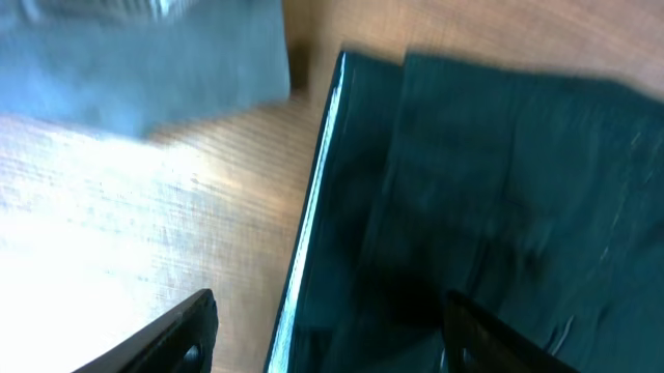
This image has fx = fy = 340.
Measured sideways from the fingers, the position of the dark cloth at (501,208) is 3.1 inches right.
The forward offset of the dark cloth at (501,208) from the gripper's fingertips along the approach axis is 2.4 inches.
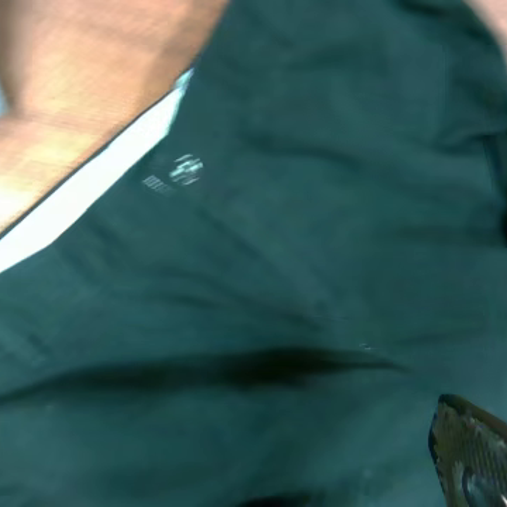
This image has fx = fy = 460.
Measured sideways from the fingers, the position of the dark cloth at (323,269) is 3.0 inches right.
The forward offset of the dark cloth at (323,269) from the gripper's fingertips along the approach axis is 8.3 inches.
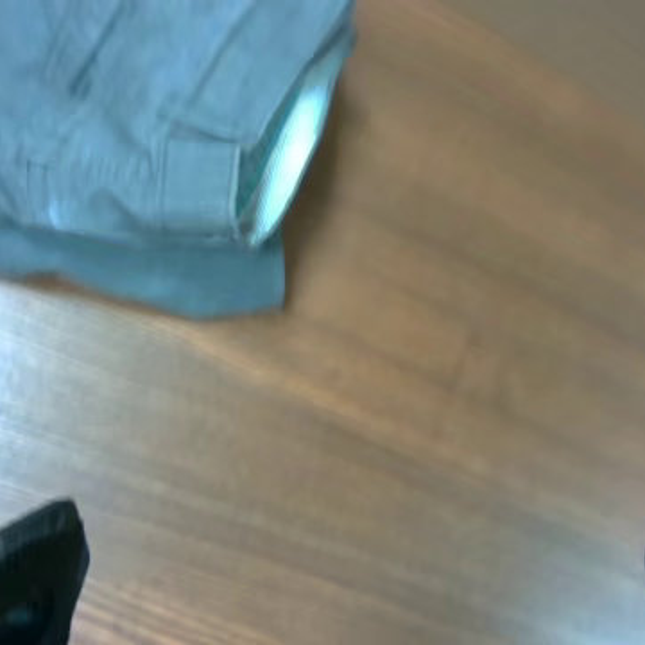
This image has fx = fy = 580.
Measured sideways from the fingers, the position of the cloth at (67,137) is 5.9 inches left.
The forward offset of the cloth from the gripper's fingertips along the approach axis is 8.9 inches.
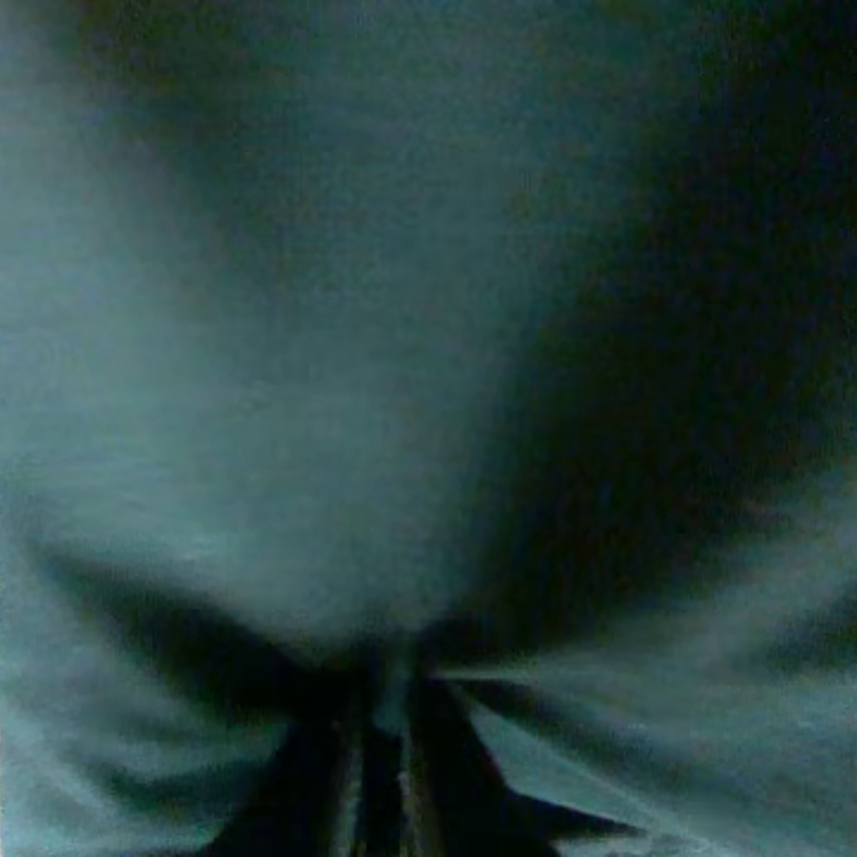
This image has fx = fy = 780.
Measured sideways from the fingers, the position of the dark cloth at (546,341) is 0.7 inches right.
